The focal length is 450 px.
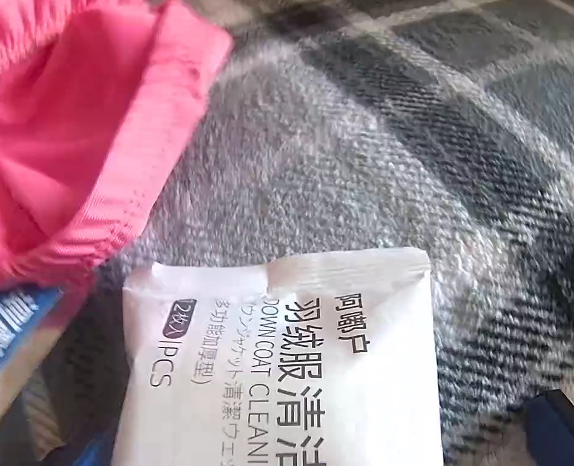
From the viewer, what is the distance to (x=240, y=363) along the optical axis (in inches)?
3.11

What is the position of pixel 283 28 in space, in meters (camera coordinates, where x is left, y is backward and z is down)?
(0.004, -0.217, -0.105)

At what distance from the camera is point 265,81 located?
188 mm

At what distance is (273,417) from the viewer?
2.79 inches

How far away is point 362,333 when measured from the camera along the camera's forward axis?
82 millimetres

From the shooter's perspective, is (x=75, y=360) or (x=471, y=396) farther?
(x=75, y=360)

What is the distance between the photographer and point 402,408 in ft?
0.235

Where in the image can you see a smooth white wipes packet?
(287, 426)

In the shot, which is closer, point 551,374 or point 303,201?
point 551,374

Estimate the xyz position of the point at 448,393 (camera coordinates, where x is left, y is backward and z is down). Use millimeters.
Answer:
(-38, -98, 38)

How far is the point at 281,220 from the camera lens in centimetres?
14.0

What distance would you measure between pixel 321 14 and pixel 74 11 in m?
0.128

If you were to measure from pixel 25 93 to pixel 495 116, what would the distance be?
178 millimetres

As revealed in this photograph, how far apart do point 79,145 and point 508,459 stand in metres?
0.141

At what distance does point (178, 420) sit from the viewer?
0.072 metres

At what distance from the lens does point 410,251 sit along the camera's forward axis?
11.9cm

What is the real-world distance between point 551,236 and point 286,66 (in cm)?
13.2

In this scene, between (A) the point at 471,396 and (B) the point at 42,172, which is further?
(B) the point at 42,172
